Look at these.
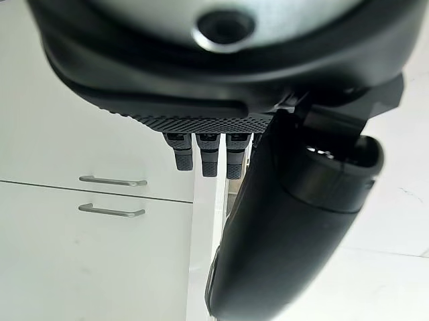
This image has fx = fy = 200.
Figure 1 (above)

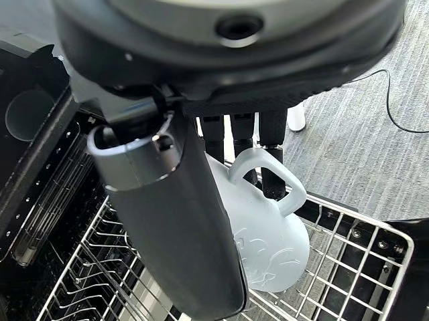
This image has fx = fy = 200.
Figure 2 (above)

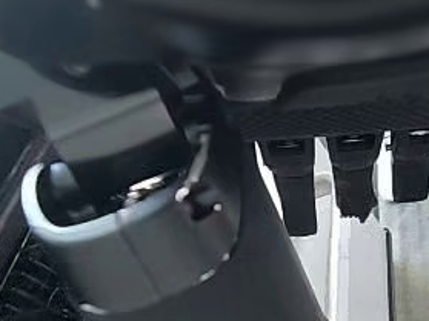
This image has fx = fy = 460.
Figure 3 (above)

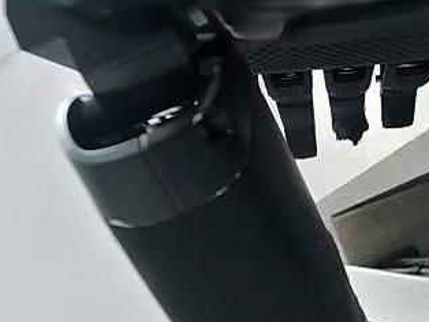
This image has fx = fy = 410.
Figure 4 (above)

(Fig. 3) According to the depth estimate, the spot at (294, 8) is fifty-one millimetres from the camera.
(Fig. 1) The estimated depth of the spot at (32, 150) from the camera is four hundred sixty-three millimetres.
